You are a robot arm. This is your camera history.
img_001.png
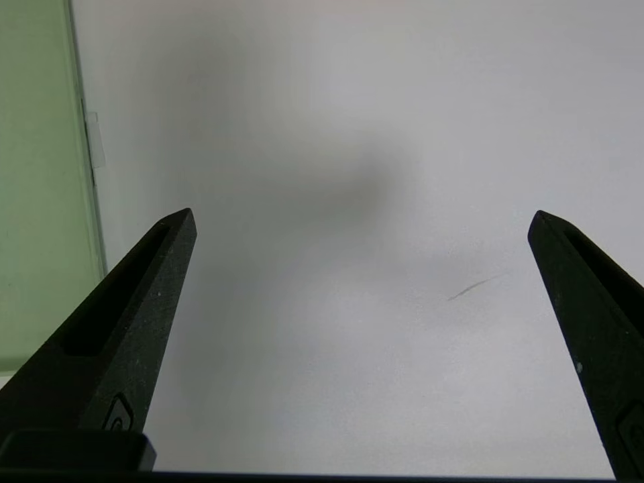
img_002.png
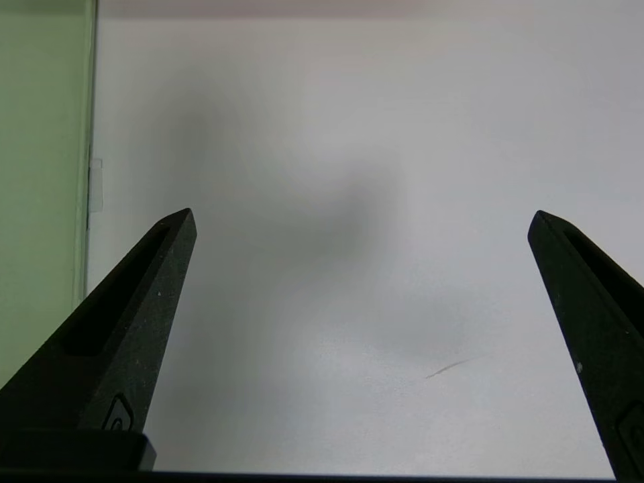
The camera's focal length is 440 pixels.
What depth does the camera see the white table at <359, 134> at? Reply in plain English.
Measured from the camera, the white table at <359, 134> is 0.254 m away.

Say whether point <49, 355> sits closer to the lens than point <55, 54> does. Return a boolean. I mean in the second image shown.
True

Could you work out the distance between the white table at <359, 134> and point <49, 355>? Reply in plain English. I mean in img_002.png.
Going straight from the white table at <359, 134> to point <49, 355> covers 0.214 m.

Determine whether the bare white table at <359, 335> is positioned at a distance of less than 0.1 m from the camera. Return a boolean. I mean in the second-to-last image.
False

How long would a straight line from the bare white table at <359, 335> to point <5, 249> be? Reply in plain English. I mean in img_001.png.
distance from the bare white table at <359, 335> to point <5, 249> is roughly 0.207 m

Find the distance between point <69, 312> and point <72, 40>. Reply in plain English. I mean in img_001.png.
Point <69, 312> and point <72, 40> are 0.151 m apart.

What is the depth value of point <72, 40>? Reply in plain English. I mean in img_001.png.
Point <72, 40> has a depth from the camera of 0.237 m.

